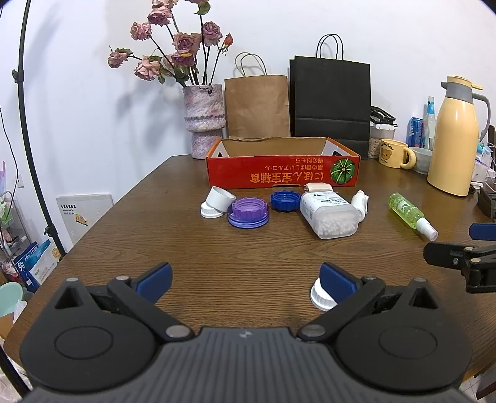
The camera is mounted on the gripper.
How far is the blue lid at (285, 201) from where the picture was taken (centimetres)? It's about 39.3 centimetres away.
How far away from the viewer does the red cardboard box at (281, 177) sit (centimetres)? It's roughly 46.8 centimetres from the lens.
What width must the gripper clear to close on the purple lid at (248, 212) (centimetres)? I'd estimate 6.4 centimetres.
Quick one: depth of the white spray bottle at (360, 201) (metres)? Approximately 0.346 metres.
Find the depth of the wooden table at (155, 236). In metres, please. 0.332 metres, roughly.
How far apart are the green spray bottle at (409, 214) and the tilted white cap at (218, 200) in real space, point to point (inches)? Straight line: 12.6 inches.
